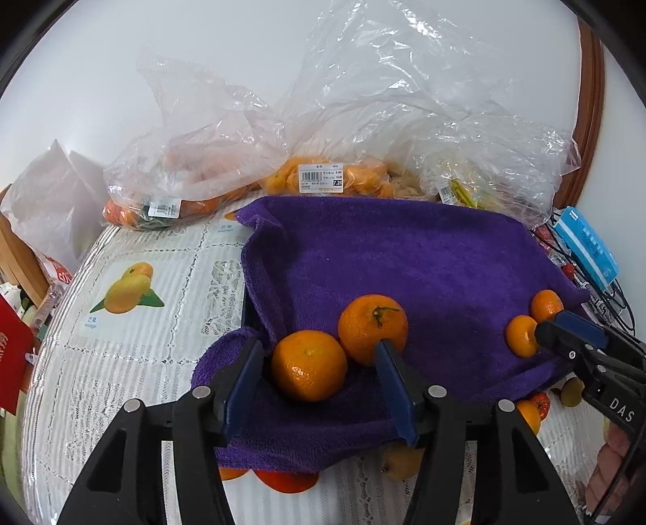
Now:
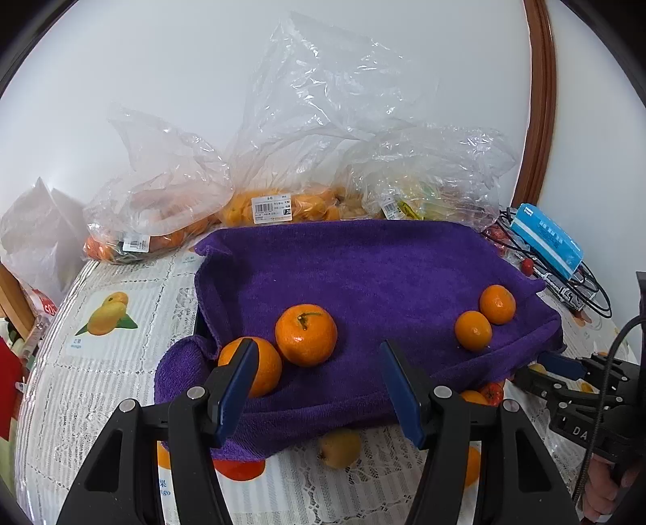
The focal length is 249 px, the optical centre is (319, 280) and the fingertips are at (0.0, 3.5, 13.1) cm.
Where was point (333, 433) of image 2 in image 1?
[398, 444]
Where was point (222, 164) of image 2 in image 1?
[276, 123]
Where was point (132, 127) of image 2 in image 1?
[167, 76]
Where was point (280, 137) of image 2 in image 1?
[355, 98]
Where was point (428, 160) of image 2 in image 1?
[493, 148]
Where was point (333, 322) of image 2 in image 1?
[405, 317]
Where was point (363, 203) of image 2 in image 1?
[422, 183]
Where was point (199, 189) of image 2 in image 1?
[247, 149]
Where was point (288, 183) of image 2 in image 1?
[342, 152]
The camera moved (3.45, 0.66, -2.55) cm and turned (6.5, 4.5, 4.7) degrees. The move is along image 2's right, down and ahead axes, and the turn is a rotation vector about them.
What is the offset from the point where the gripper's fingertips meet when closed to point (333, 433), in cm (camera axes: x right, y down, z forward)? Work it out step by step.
In image 1: (398, 444)
Lens distortion: too large to triangulate
Depth by eye ≈ 12.2 cm
Right of the camera ≈ 0.8 cm
Down from the camera ≈ 8.7 cm
Offset = (right, down, depth) − fingertips = (0.8, 8.7, 12.2) − (0.0, 3.5, 13.1) = (0.8, 5.2, -0.9) cm
Between the fingers? no
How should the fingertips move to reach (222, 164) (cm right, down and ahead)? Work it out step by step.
In image 1: (276, 123)
Lens distortion: too large to triangulate
Depth by eye ≈ 20.6 cm
Right of the camera ≈ -9.2 cm
Down from the camera ≈ -11.0 cm
Offset = (right, down, depth) − fingertips = (-9.2, -11.0, 20.6) − (0.0, 3.5, 13.1) = (-9.2, -14.5, 7.5) cm
Between the fingers? no
